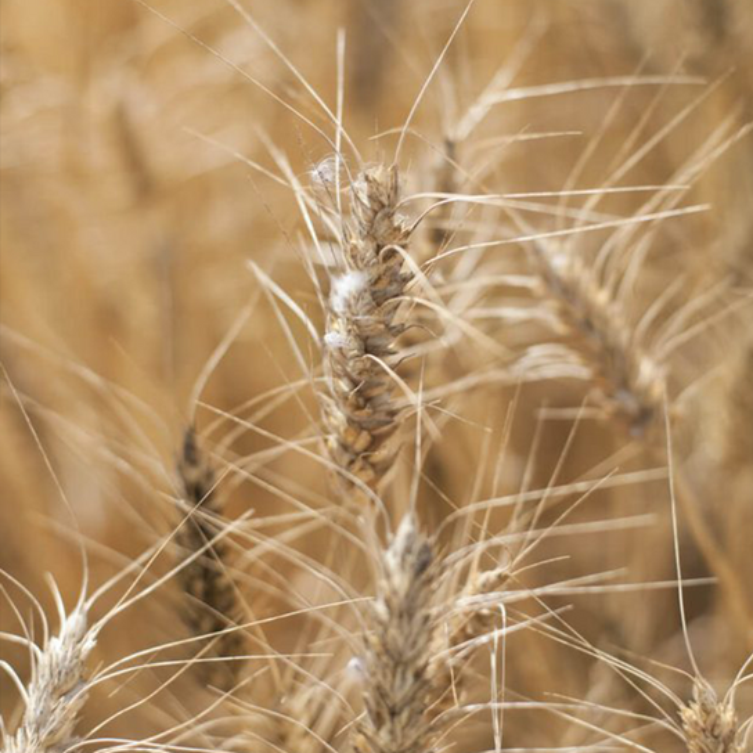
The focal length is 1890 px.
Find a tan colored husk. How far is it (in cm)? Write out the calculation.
Pixel: (366, 331)
Opposite edges: (355, 478), (377, 168)
Span in the image = sqrt((377 - 355)^2 + (478 - 168)^2) = 311 px
True span: about 7.5 cm
Depth = focal length * true span / span in the image = 1890 * 7.5 / 311 = 45.6 cm
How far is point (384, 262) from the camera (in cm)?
45.2
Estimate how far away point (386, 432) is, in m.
0.474
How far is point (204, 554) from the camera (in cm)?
52.4
